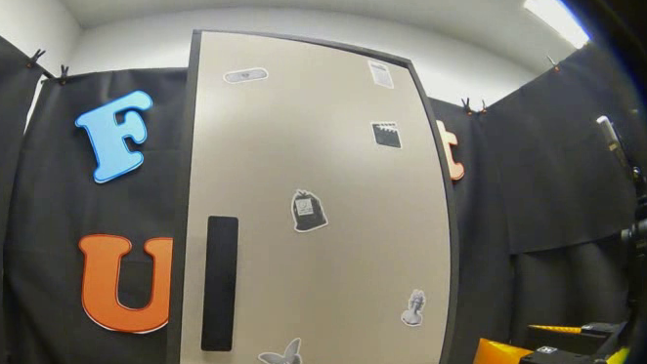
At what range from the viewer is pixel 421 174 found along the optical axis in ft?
1.45

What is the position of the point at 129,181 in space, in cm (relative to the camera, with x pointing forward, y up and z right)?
(72.5, 1.9, -51.4)

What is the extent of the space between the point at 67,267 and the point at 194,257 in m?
0.58

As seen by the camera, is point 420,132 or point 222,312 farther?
point 420,132

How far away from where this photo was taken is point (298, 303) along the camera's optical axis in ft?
1.04

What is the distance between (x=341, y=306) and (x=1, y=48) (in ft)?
3.79

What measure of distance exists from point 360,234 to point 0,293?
0.89 metres

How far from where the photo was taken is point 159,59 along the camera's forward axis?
136.6cm

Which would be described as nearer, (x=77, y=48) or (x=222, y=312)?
(x=222, y=312)

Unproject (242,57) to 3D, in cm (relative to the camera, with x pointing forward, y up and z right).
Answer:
(42.2, 21.3, -9.9)

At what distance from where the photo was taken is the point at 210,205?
324 mm

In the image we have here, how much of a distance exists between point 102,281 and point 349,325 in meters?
0.63

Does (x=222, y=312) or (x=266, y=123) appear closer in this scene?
(x=222, y=312)

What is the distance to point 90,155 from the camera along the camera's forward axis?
0.71 meters

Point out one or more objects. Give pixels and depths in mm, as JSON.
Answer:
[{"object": "black vertical handle", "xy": [219, 283], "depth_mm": 296}, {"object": "tall beige cabinet", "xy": [324, 276], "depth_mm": 339}]

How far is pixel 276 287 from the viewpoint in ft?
1.03

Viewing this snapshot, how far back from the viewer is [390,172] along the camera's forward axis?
0.42m

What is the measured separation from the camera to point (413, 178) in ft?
1.42
